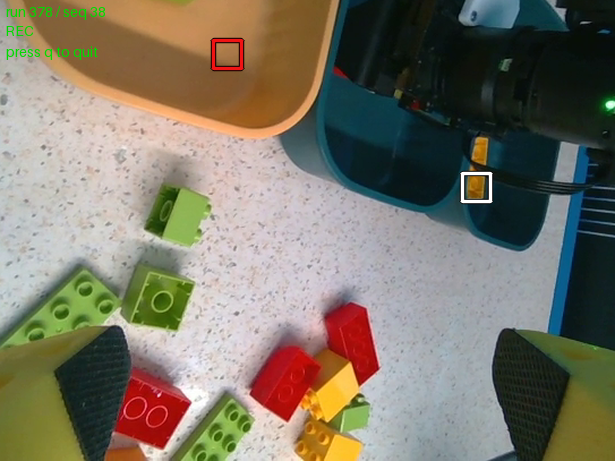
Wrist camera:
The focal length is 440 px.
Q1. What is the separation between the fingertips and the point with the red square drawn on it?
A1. 242mm.

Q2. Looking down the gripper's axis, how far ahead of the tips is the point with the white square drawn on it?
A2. 339mm.

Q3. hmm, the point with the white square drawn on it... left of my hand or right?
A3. Right.

